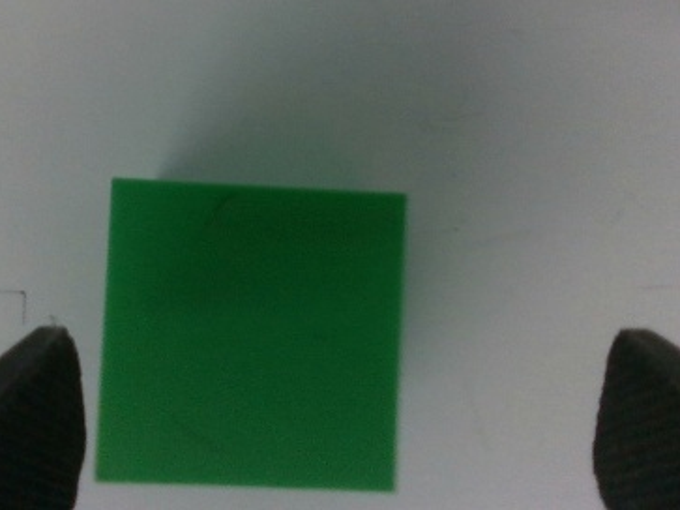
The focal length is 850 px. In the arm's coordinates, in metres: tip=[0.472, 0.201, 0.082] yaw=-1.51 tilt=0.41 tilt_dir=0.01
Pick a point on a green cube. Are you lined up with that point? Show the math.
Green cube: pixel (251, 357)
Spot straight below the gripper: (328, 366)
Gap right in the picture ≈ -0.013 m
Gap up in the picture ≈ 0.002 m
Picture right, in the arm's axes = (cos(yaw), sin(yaw)) = (cos(-1.51), sin(-1.51)) = (0.061, -0.998)
Picture up, in the arm's axes = (-sin(yaw), cos(yaw)) = (0.998, 0.061)
Move = gap right · picture right + gap up · picture up = -0.013 · (0.061, -0.998) + 0.002 · (0.998, 0.061) = (0.001, 0.013) m
Target = tip + move = (0.472, 0.201) + (0.001, 0.013) = (0.473, 0.214) m
Length of the move = √(0.001² + 0.013²) = 0.013 m
Lined up (within 0.02 m)? 0.013 < 0.02, so yes
